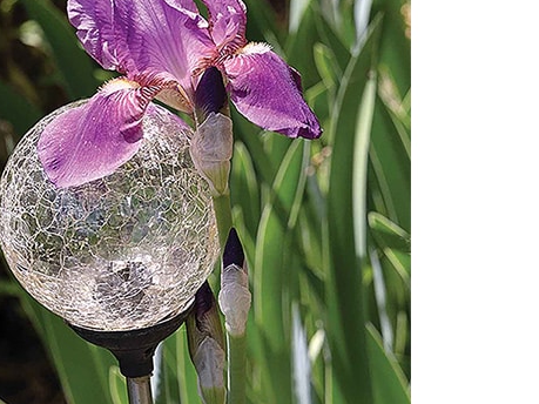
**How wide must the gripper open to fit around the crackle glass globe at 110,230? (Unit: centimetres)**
The width of the crackle glass globe at 110,230 is 9.8 cm.

